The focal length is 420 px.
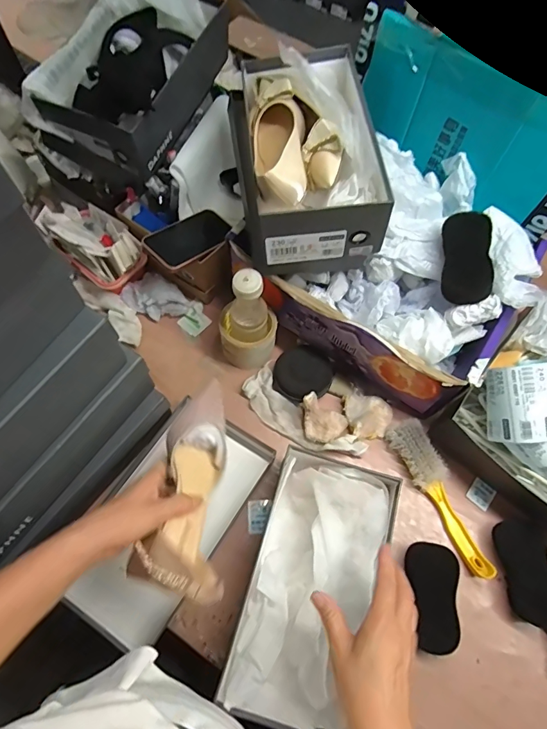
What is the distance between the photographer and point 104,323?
413 mm

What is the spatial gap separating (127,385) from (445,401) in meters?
0.434

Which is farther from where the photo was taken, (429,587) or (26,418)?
(429,587)

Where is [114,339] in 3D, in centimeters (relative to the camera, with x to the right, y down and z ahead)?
(-16.8, -2.7, 44.4)

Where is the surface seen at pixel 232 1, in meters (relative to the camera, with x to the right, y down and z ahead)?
(-0.165, -1.474, 1.706)

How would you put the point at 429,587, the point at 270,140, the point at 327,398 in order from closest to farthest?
the point at 429,587 < the point at 270,140 < the point at 327,398

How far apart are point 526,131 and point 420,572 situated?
588mm

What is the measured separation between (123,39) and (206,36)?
125 millimetres

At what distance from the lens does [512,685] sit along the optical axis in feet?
1.749

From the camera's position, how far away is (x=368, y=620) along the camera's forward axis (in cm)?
37.8

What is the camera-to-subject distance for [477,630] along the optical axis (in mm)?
553

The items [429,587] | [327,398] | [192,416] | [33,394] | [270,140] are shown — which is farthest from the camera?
[327,398]

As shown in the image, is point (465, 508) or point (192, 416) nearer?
point (192, 416)

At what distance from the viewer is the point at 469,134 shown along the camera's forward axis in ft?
1.895

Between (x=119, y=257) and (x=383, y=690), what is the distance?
0.655 meters

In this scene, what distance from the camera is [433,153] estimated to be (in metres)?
0.629

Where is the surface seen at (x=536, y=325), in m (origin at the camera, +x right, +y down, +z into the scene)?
(0.403, -0.060, 0.643)

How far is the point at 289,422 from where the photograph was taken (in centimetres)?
65.8

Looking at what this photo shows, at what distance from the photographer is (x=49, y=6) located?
68.4cm

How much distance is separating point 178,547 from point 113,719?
5.57 inches

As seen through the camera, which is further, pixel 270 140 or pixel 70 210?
pixel 70 210

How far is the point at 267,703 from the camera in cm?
50.6

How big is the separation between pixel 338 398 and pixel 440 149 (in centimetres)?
40.3
